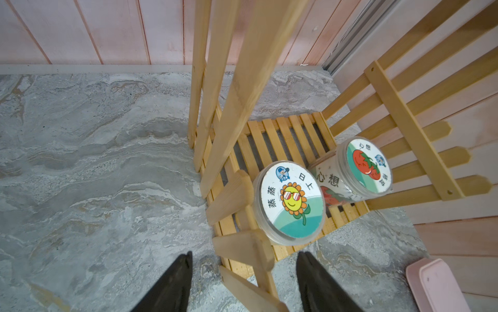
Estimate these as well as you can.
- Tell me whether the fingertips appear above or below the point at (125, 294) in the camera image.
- Above
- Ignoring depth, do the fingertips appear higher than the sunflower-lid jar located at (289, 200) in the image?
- No
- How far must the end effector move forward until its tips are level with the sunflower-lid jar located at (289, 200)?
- 8.0 centimetres
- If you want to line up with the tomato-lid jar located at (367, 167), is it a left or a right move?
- Right
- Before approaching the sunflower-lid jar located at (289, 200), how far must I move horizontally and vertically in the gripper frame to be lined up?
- Right by 4.6 centimetres, then down by 2.7 centimetres
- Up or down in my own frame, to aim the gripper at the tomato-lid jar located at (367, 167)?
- Down
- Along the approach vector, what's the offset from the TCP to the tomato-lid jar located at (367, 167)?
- 14.0 centimetres
